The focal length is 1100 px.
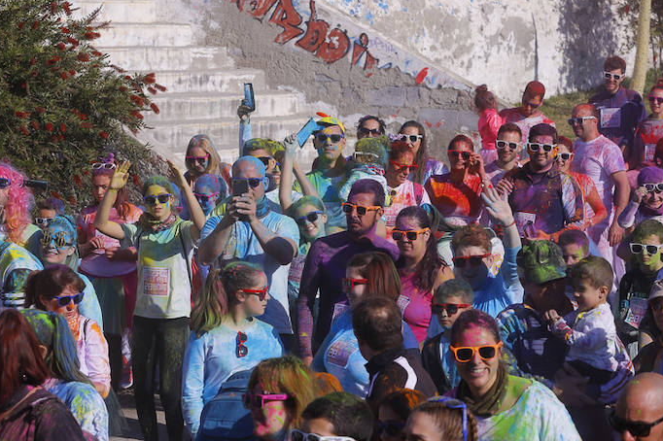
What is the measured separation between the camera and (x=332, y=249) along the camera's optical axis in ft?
20.9

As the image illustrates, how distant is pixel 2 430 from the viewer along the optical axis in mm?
3755

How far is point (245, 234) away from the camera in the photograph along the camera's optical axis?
275 inches

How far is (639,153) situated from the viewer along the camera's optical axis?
392 inches

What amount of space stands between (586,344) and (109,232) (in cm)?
340

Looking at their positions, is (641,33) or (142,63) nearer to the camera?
(142,63)

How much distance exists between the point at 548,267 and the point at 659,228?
1140 millimetres

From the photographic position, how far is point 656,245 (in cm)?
649

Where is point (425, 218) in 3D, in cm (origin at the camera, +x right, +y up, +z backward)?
(53, 1, -628)

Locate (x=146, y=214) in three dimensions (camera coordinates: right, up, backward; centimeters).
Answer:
(-118, 4, -697)

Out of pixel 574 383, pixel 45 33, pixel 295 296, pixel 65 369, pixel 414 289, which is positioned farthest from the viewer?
pixel 45 33

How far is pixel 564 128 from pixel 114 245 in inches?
391

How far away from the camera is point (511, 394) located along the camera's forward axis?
4.15 metres

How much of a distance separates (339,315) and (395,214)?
2.25m

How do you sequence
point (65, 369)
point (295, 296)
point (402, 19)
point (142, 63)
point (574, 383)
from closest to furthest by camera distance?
point (65, 369)
point (574, 383)
point (295, 296)
point (142, 63)
point (402, 19)

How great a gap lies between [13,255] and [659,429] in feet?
11.8

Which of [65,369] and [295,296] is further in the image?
[295,296]

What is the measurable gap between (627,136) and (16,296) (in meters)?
6.64

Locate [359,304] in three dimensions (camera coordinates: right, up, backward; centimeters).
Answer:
(12, -38, -493)

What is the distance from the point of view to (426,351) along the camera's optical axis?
5074 mm

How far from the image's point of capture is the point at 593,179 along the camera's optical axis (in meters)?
8.71

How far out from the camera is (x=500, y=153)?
841 cm

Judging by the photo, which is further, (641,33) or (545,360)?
(641,33)
